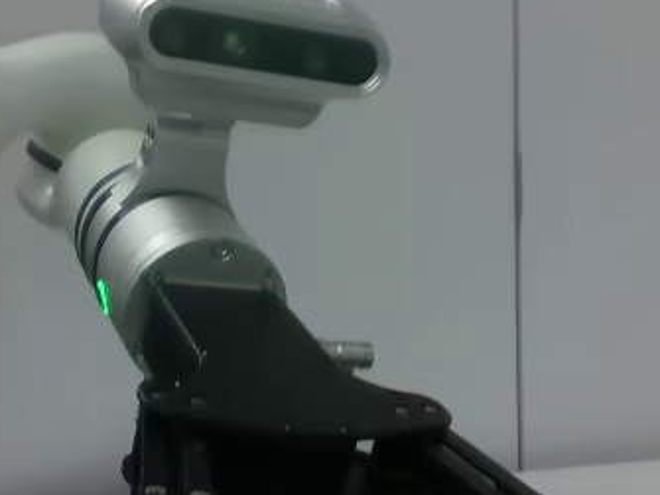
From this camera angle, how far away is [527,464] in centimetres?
87.8

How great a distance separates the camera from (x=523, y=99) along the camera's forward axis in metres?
0.825

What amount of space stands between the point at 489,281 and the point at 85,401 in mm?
294

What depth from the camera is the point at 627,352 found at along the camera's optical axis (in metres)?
0.878

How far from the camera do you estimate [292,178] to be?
2.647ft

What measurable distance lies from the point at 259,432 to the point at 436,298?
1.694 ft

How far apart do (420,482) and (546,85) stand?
0.509 metres

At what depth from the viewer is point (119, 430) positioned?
0.822 metres

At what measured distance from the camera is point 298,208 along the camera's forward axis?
2.663ft

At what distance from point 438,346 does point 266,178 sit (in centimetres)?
17.3

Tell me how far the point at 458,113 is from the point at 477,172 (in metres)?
0.043

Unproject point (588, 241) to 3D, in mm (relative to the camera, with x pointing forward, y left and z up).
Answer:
(855, -179, 4)

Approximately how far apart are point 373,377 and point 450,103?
7.78 inches

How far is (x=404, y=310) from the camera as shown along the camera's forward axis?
0.841 metres

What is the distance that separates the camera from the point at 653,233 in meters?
0.863

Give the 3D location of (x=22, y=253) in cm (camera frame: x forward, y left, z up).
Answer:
(78.6, 20.5, -0.4)

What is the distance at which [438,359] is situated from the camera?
2.796 ft

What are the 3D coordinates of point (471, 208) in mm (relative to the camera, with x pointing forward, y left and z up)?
(835, -97, 27)
